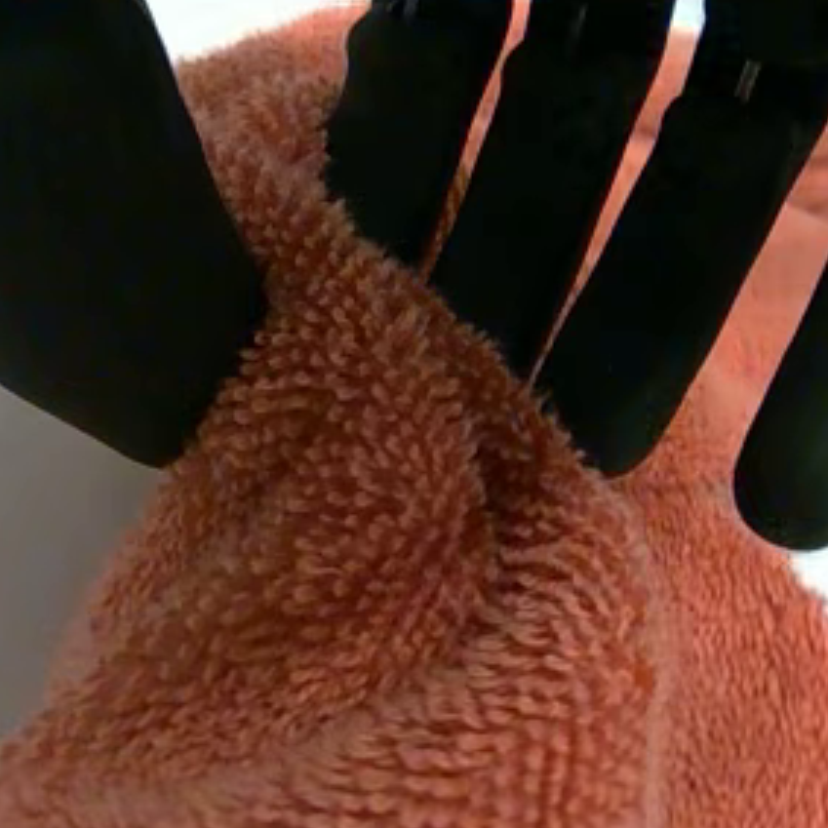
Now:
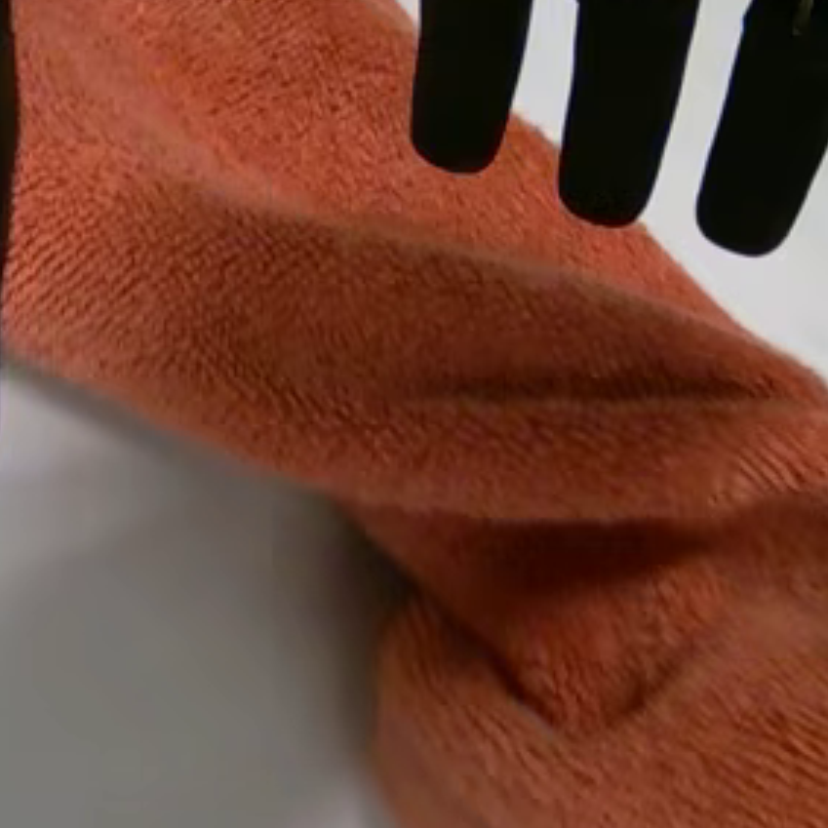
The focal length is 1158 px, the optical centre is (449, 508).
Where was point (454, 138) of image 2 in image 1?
moved
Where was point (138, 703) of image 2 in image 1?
out of view
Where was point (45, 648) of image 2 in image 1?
out of view
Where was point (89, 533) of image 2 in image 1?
out of view
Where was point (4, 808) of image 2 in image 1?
out of view
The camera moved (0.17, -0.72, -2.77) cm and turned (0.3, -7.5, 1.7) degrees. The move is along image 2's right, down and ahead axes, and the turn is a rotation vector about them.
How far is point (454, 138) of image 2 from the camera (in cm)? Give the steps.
In image 1: it moved, so can't triangulate
Estimated depth ~ 15.7 cm
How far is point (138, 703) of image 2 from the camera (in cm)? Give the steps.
In image 1: out of view, so can't triangulate
Estimated depth ~ 18.4 cm
